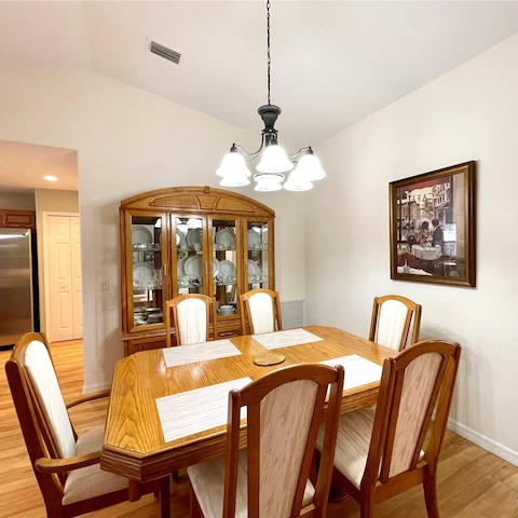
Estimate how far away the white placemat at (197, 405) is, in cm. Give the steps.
Edges: (155, 404), (251, 381)
Real size ≈ 39.8 cm
Size in pixels = √((251 - 155)² + (404 - 381)²) = 99 px
Focal length ≈ 300 px
Depth = focal length × real size / size in pixels = 300 × 39.8 / 99 = 120.6 cm
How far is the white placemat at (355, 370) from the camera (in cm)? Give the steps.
Edges: (321, 362), (381, 373)
Real size ≈ 32.1 cm
Size in pixels = √((381 - 321)² + (373 - 362)²) = 61 px
Depth = focal length × real size / size in pixels = 300 × 32.1 / 61 = 157.9 cm
